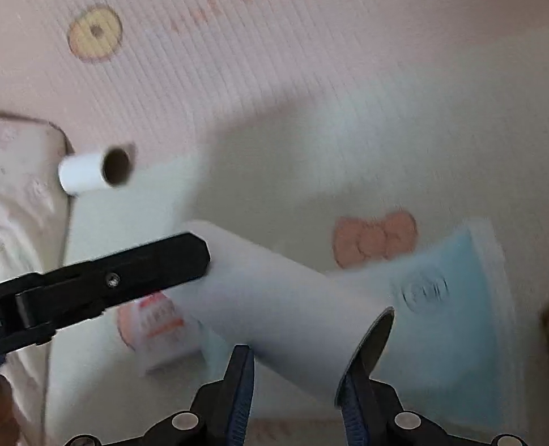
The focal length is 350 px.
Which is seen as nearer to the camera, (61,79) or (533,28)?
(533,28)

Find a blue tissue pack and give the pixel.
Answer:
(449,328)

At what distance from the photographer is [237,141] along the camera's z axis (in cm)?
35.6

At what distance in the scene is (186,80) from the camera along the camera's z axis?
0.340 metres

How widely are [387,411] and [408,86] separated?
315 mm

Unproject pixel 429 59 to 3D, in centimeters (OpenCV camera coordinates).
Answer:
(15.4, -17.2, 30.3)

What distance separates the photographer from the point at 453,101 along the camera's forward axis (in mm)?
289

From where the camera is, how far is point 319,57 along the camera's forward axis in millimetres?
324

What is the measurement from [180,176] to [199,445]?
32.6 cm

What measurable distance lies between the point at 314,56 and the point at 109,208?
0.944 feet

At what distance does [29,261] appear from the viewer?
1.135 ft

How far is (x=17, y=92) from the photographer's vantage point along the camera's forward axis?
32.1 cm

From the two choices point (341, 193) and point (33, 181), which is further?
point (33, 181)

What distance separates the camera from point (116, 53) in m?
0.314

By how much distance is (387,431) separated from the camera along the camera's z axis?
0.069m

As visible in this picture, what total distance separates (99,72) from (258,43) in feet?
0.570

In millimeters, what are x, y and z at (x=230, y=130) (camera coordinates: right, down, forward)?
(-48, -100, 365)
